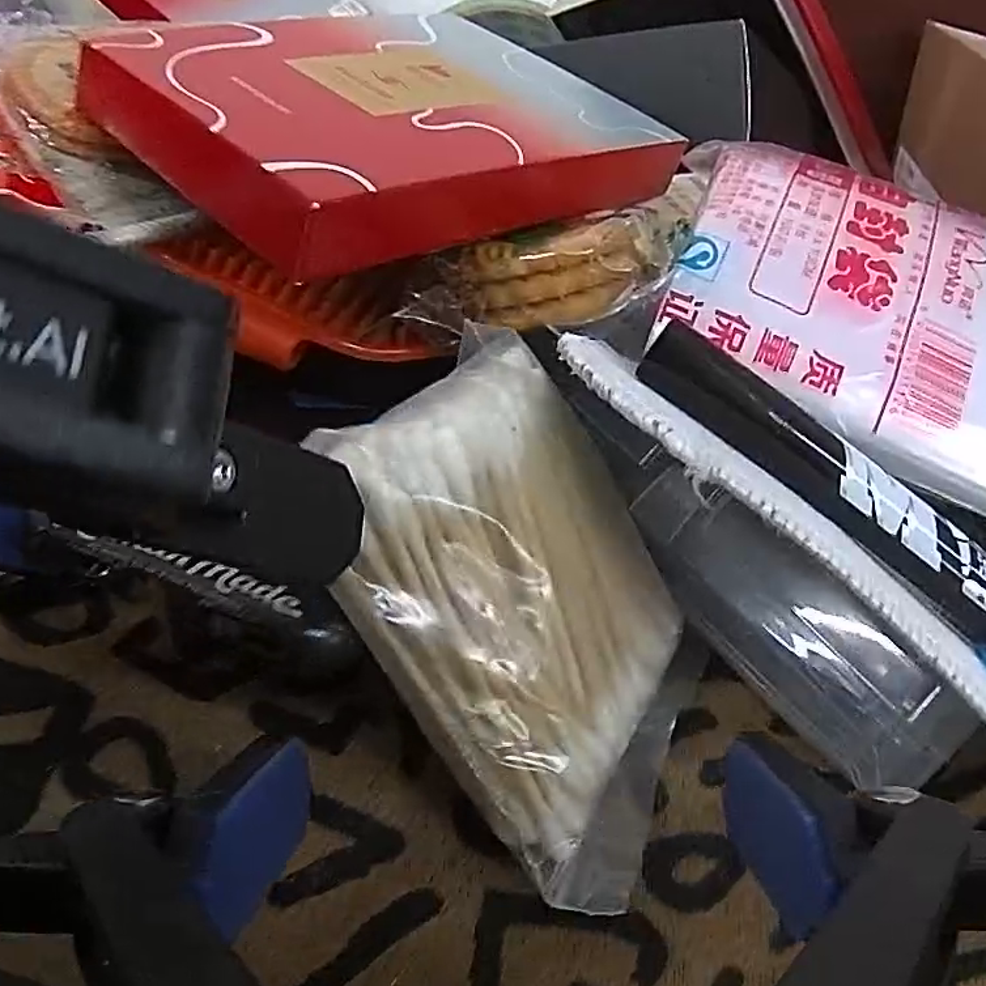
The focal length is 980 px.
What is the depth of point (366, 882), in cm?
16.0
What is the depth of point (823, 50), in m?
0.336
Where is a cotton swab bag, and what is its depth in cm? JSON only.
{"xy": [510, 559], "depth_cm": 16.4}
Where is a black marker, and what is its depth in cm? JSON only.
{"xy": [902, 545], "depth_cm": 17.6}
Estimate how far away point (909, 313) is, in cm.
19.6
